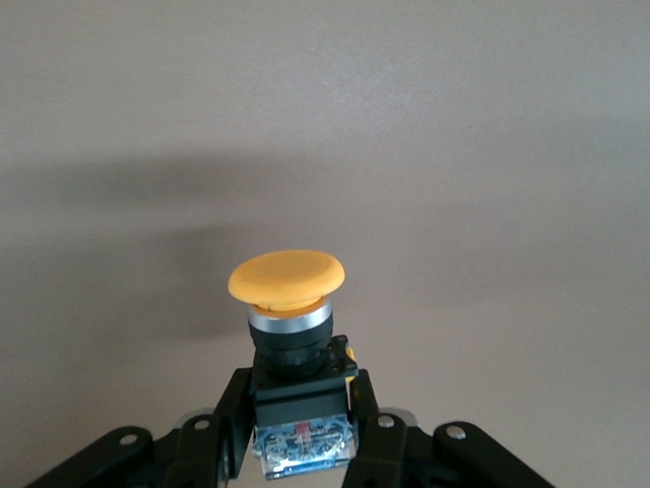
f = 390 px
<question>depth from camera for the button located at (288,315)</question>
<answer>12.7 cm</answer>
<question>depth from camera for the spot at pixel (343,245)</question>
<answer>28.7 cm</answer>
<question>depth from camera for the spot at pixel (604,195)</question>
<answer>30.5 cm</answer>
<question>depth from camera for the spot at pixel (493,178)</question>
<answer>28.8 cm</answer>
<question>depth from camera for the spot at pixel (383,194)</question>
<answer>28.0 cm</answer>
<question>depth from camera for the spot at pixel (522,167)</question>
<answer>28.9 cm</answer>
